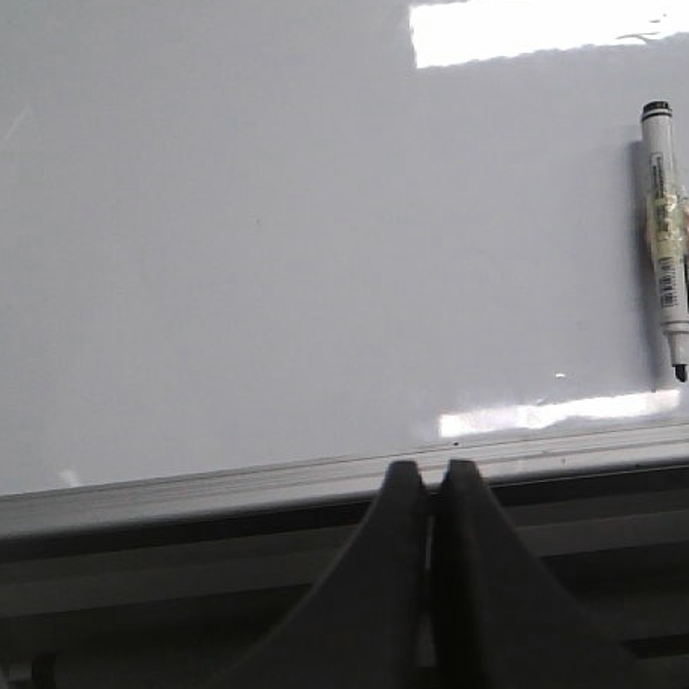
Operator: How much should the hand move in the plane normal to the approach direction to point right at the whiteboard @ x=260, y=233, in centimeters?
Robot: Go 7.9 centimeters left and 2.4 centimeters down.
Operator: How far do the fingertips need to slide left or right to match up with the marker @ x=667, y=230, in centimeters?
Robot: It's 11.2 centimeters right.
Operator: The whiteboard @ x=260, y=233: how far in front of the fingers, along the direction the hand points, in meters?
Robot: Roughly 0.255 meters.
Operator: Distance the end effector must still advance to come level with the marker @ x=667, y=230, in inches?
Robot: About 9.3 inches, forward only.
